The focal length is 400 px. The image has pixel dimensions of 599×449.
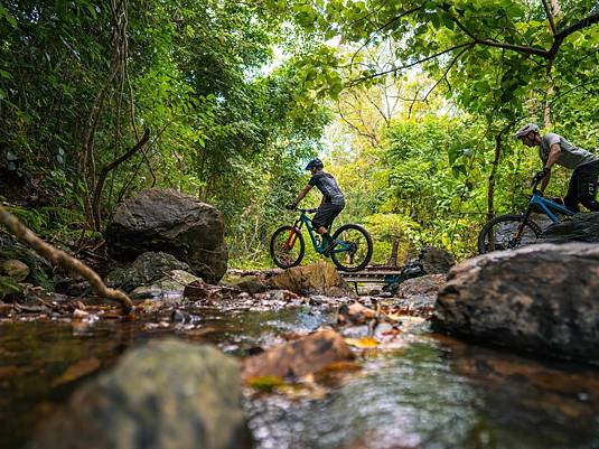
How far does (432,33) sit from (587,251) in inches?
134

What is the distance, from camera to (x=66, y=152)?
6389 millimetres

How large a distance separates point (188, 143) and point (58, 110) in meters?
4.43

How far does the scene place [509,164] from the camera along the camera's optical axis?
583 cm

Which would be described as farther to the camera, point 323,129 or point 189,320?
point 323,129

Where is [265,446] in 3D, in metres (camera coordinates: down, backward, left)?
(0.58, -1.06, 0.09)

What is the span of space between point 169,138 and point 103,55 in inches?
86.8

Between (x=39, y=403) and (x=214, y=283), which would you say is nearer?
(x=39, y=403)

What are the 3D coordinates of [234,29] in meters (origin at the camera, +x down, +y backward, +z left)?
(-6.63, -13.81, 2.20)

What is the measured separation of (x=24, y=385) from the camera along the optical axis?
4.54 ft

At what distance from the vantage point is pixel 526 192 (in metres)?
8.21

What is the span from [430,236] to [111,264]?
31.8 ft

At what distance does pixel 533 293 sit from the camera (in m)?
2.04

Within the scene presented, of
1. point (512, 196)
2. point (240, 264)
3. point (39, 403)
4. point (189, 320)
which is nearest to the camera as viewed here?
point (39, 403)

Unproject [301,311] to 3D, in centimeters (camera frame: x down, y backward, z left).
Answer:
(78, -362, -2)

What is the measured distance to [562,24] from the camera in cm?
418

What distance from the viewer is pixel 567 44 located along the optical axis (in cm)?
439

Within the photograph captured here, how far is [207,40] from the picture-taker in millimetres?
12163

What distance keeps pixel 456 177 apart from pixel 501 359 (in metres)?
2.73

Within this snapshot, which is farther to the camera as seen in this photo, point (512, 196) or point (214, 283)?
point (512, 196)

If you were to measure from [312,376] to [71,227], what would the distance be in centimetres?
603

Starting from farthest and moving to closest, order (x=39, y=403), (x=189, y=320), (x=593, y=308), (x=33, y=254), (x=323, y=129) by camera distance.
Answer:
(x=323, y=129)
(x=33, y=254)
(x=189, y=320)
(x=593, y=308)
(x=39, y=403)

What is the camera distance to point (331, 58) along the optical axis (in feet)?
14.8
